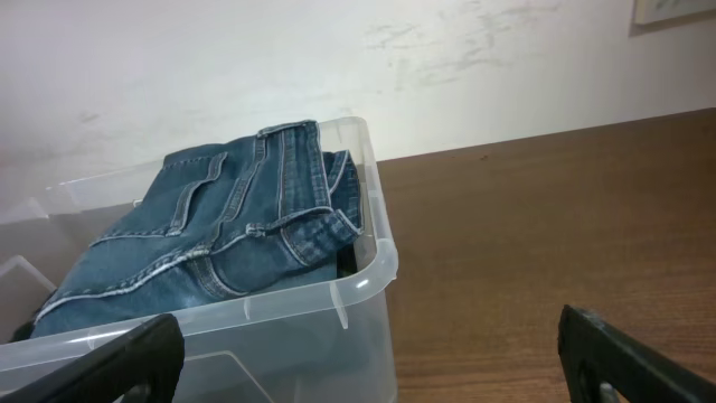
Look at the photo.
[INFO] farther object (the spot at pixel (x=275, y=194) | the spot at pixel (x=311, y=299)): spot at pixel (x=275, y=194)
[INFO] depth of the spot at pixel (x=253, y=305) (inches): 7
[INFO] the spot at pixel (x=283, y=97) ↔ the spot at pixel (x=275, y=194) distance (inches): 14
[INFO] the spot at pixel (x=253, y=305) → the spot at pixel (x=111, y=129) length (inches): 25
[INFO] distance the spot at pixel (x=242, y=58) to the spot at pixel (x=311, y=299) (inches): 20
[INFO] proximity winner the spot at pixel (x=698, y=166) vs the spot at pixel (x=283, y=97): spot at pixel (x=698, y=166)
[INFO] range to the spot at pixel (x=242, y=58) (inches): 23
